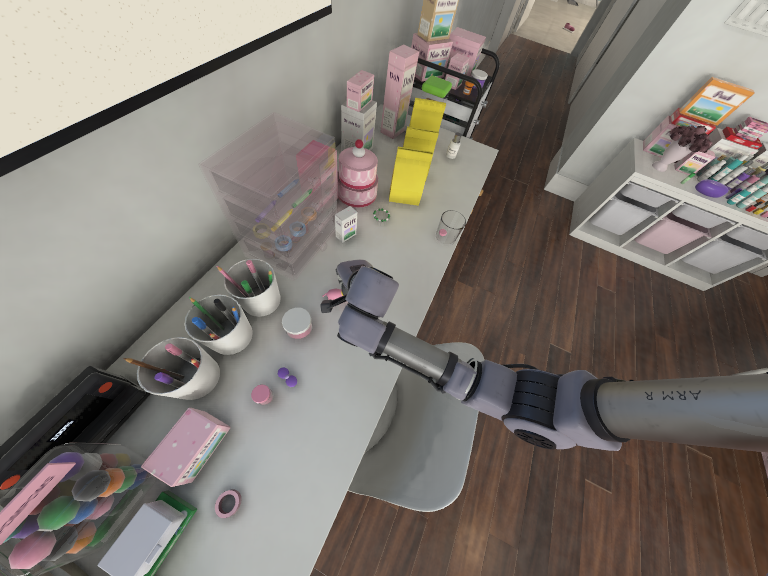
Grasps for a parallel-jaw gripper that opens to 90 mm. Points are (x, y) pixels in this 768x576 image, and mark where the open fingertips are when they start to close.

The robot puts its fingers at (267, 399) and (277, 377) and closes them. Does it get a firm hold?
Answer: No

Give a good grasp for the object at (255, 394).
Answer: [[255, 407], [273, 384]]

